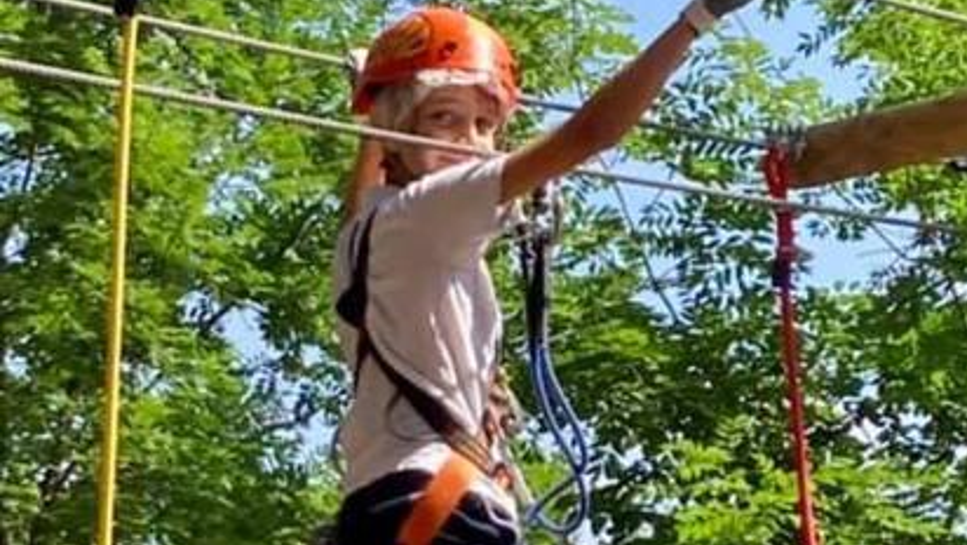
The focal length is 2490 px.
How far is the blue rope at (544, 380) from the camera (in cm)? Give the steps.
Endpoints: (552, 197), (562, 540)
Real span ≈ 39.5 cm
Span in the image = √((562 - 552)² + (540 - 197)²) = 343 px
Depth = focal length × real span / span in the image = 2490 × 39.5 / 343 = 286.7 cm
